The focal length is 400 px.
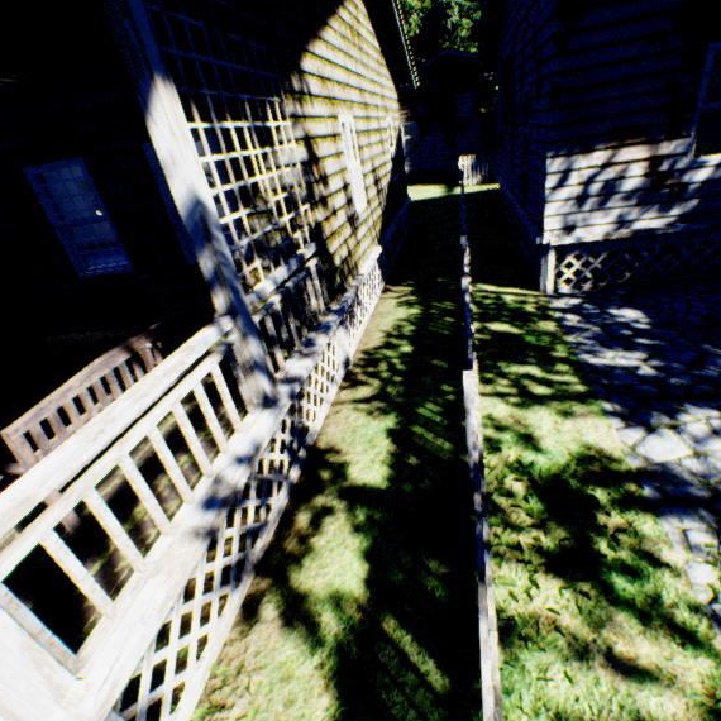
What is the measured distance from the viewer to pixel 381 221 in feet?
31.7

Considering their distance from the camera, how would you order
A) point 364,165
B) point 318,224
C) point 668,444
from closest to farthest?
point 668,444
point 318,224
point 364,165

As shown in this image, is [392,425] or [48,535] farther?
[392,425]

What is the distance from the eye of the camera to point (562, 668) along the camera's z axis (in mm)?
2574

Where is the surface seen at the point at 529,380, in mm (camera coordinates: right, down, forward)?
(2310, 272, 5428)

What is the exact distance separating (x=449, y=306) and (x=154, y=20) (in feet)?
19.6

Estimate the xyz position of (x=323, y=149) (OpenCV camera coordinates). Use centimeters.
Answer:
(-52, -300, 585)

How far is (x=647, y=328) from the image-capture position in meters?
6.03

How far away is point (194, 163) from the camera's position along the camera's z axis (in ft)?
10.0

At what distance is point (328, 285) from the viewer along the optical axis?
5.92 m

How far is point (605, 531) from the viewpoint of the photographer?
333cm

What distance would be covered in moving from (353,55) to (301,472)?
7868 millimetres

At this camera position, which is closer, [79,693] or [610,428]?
[79,693]

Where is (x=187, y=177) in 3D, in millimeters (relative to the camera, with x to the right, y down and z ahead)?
(-1247, -1323, 3011)

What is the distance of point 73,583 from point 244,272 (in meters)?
2.61

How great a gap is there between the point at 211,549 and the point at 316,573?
1.15m

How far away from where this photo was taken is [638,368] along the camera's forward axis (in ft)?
17.0

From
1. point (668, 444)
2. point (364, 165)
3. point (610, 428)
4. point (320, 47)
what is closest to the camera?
point (668, 444)

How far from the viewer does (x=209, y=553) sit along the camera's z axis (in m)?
3.92

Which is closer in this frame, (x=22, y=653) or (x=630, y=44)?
(x=22, y=653)

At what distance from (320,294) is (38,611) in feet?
13.8

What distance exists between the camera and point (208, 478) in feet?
10.3

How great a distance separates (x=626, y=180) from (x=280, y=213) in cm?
568
